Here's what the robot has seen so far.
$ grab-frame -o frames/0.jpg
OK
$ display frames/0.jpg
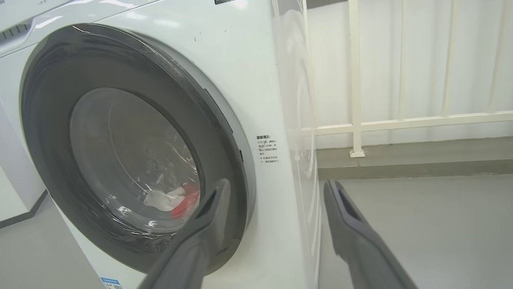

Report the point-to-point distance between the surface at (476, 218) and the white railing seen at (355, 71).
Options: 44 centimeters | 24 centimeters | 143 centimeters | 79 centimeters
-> 79 centimeters
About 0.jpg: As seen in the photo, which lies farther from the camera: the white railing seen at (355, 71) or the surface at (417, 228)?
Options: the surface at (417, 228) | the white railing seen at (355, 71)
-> the white railing seen at (355, 71)
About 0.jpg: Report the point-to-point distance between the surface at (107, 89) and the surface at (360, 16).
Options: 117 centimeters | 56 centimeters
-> 117 centimeters
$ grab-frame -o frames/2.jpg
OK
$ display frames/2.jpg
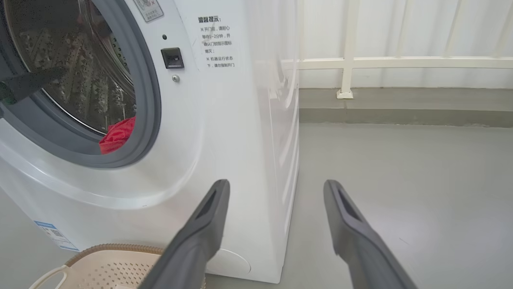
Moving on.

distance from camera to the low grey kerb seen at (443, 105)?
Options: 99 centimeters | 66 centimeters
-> 99 centimeters
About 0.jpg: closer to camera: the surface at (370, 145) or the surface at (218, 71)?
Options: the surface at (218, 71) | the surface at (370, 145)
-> the surface at (218, 71)
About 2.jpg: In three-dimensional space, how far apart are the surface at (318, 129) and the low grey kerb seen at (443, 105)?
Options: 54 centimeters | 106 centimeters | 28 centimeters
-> 54 centimeters
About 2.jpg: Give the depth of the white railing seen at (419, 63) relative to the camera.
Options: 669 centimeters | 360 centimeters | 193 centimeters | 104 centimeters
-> 104 centimeters
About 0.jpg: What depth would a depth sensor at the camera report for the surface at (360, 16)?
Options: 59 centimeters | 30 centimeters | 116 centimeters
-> 116 centimeters
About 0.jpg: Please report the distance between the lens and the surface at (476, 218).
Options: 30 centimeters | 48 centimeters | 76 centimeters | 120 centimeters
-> 76 centimeters
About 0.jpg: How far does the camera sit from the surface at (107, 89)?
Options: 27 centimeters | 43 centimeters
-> 43 centimeters
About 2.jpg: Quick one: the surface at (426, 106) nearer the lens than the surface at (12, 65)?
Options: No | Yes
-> No
